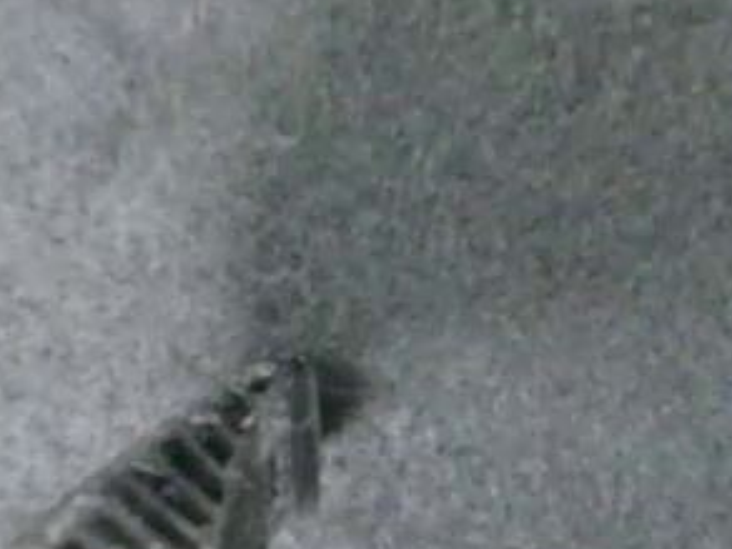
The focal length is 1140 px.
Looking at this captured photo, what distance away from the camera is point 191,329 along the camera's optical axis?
116 millimetres

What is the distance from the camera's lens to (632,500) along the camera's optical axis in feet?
0.395

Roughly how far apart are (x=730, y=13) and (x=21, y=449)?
0.084 m

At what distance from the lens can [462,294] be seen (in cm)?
11.3

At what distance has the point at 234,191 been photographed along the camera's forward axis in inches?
4.37

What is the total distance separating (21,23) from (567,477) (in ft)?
0.233

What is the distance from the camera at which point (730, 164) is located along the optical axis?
10.6cm

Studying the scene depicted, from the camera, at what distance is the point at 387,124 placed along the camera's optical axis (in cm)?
10.7

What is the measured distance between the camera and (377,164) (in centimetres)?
10.9

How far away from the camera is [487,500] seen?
122mm

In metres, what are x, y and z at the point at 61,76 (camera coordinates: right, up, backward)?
(-0.029, 0.019, -0.108)

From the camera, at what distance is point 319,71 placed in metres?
0.106

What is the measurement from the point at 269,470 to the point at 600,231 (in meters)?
0.039

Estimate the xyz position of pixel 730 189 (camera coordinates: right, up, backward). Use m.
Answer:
(0.035, 0.008, -0.107)

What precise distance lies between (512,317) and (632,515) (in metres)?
0.026

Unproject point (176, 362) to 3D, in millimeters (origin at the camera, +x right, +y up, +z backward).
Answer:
(-19, -9, -118)
